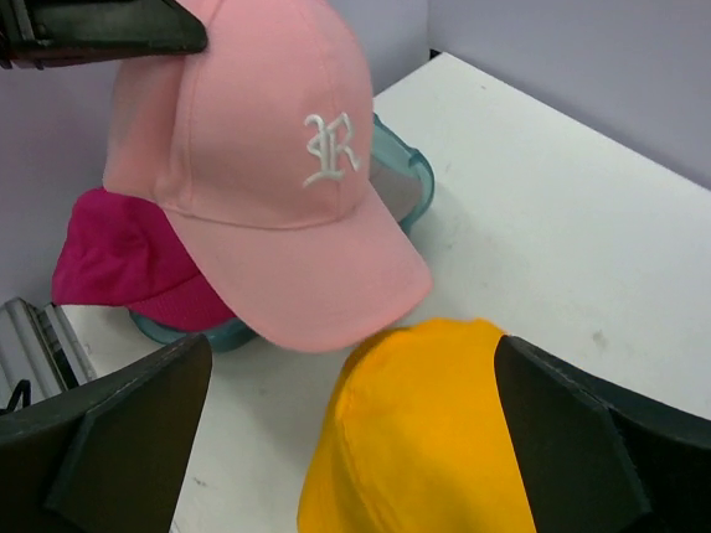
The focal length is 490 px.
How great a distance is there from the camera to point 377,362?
0.949 ft

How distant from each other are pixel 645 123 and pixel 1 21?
0.67 metres

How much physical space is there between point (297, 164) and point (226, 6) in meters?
0.09

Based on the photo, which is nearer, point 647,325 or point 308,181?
point 308,181

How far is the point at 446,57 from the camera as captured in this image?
2.654 feet

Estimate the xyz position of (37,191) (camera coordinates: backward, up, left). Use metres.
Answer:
(-0.570, 0.089, 0.375)

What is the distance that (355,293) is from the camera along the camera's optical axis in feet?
0.99

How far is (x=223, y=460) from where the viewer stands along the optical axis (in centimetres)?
48.1

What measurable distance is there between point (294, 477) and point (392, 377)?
24.8 cm

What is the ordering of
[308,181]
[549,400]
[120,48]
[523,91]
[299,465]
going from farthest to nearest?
[523,91] → [299,465] → [308,181] → [120,48] → [549,400]

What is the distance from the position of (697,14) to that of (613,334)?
0.34 meters

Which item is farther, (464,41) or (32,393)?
(464,41)

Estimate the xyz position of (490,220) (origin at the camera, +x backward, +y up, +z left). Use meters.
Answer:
(-0.610, 0.058, -0.168)

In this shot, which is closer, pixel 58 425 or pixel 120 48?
pixel 58 425

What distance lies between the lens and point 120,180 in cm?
28.5

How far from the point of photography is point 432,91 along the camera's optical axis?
76.5 cm

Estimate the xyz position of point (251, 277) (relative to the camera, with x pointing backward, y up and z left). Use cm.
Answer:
(-29.3, -0.6, 6.2)

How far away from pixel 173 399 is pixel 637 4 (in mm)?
647

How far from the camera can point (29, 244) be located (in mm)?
603

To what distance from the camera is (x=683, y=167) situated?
615mm

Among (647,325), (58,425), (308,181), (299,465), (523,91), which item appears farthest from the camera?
(523,91)

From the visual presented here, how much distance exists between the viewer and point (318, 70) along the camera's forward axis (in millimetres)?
271

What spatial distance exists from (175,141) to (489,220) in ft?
1.42
